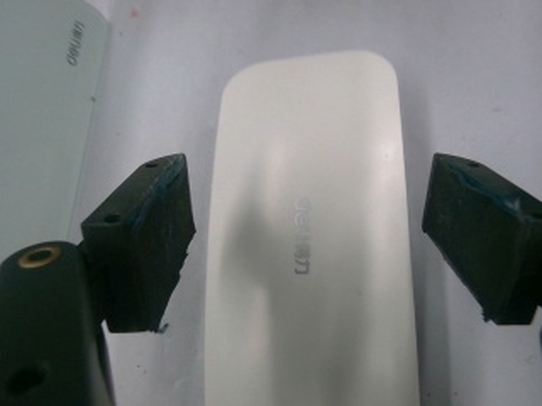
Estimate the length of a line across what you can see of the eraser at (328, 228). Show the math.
True size ≈ 6.2 cm
Edges: (209, 228), (407, 228)
Size in the image = 407 − 209 = 198 px
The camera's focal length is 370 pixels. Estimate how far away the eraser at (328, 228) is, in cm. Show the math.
Depth = focal length × true size ÷ size in the image = 370 × 6.2 ÷ 198 = 11.6 cm
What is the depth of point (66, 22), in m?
0.164
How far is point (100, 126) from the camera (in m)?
0.169
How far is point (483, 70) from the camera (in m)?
0.135
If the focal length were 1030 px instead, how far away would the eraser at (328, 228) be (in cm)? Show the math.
Depth = focal length × true size ÷ size in the image = 1030 × 6.2 ÷ 198 = 32.3 cm
